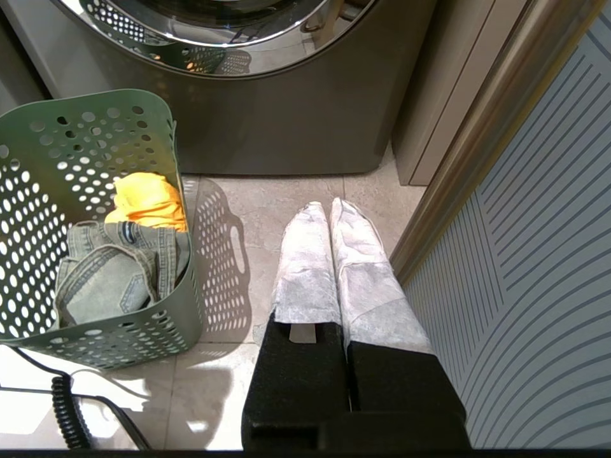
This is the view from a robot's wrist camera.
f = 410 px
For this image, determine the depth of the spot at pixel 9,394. From the lens, the spot at pixel 9,394 is about 0.661 m away.
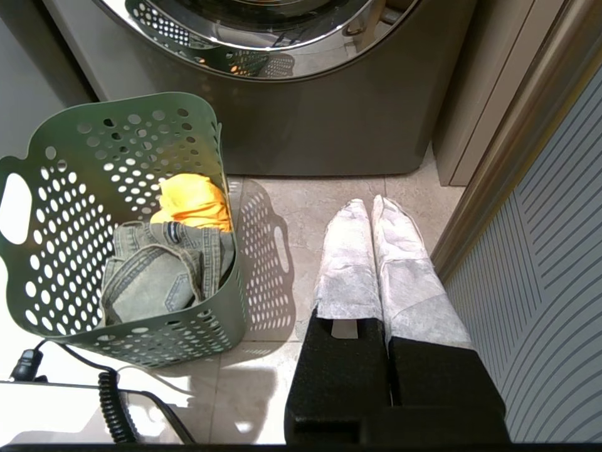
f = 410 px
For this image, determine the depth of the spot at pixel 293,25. From the lens, the spot at pixel 293,25 is about 0.634 m away.
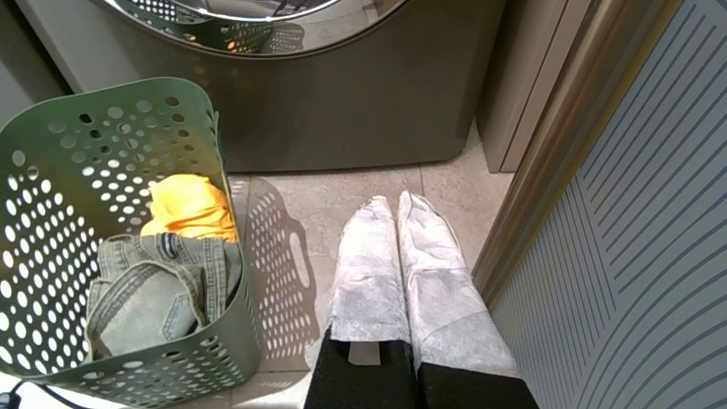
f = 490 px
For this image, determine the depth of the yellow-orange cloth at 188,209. From the lens, the yellow-orange cloth at 188,209 is about 0.757 m away.
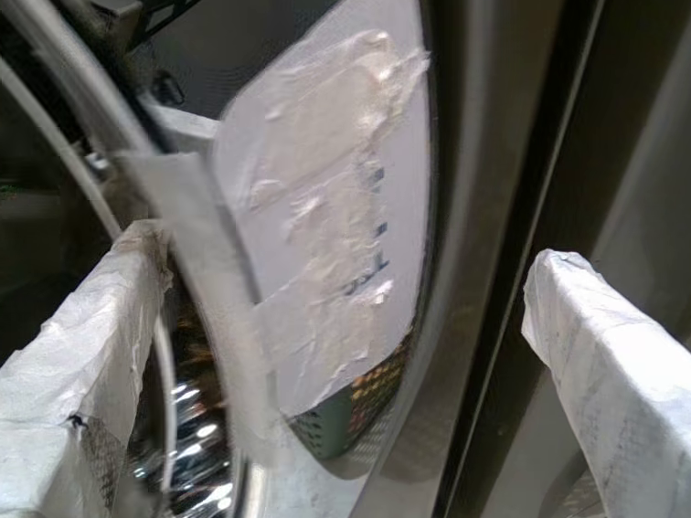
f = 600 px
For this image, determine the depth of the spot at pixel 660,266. From the lens, the spot at pixel 660,266 is about 0.299 m away.
